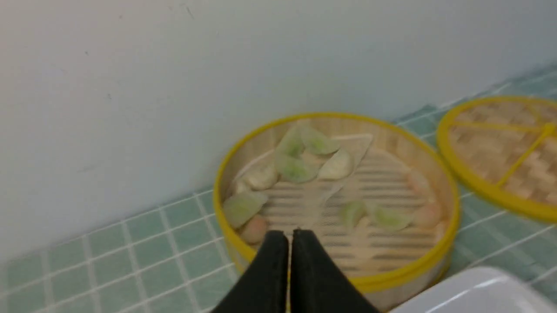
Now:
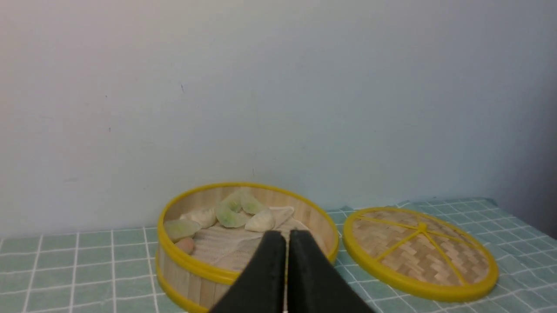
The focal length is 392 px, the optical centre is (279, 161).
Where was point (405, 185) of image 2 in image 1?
[508, 60]
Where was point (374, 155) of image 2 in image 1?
[471, 31]
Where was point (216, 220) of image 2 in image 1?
[280, 174]
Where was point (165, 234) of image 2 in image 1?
[229, 229]
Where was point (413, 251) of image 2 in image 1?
[545, 165]
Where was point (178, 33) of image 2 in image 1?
out of view
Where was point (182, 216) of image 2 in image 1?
[239, 185]
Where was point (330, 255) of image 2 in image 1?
[448, 216]
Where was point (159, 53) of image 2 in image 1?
out of view
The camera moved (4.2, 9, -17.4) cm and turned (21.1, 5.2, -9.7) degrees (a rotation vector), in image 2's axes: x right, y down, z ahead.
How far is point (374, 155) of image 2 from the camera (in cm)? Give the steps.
Same point in image 1: (471, 31)
Lens distortion: small
With the camera's turn undone = (471, 31) rotated by (-21.1, -5.2, 9.7) degrees = (428, 210)
Disparity in y = 210 - 155 = 55 px
Pixels from centre = 210 - 161 = 49 px
Depth = (focal length · move down - pixels from centre · move ahead) / disparity = (392 · 9 - 49 · (-17.4)) / 55 = (3528 - (-852.6)) / 55 = 4380.6 / 55 = 79.6 cm
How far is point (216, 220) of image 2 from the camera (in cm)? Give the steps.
Same point in image 1: (280, 174)
Lens distortion: small
With the camera's turn undone = (280, 174) rotated by (-21.1, -5.2, 9.7) degrees = (227, 324)
Disparity in y = 324 - 220 = 104 px
Pixels from centre = 324 - 161 = 163 px
Depth = (focal length · move down - pixels from centre · move ahead) / disparity = (392 · 9 - 163 · (-17.4)) / 104 = (3528 - (-2836.2)) / 104 = 6364.2 / 104 = 61.2 cm
